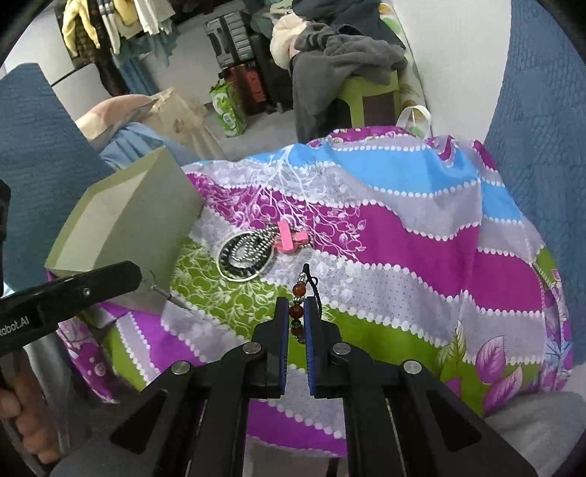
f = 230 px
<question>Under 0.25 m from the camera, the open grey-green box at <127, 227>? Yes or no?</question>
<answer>yes</answer>
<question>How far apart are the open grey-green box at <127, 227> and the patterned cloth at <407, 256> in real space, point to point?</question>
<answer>approx. 0.266 m</answer>
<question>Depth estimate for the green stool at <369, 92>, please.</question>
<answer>approx. 0.520 m</answer>
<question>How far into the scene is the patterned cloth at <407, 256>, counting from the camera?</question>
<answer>approx. 0.190 m</answer>
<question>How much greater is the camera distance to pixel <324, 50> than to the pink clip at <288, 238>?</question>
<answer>approx. 0.251 m</answer>
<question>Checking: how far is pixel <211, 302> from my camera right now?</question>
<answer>approx. 0.209 m</answer>
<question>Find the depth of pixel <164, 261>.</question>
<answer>approx. 0.228 m</answer>
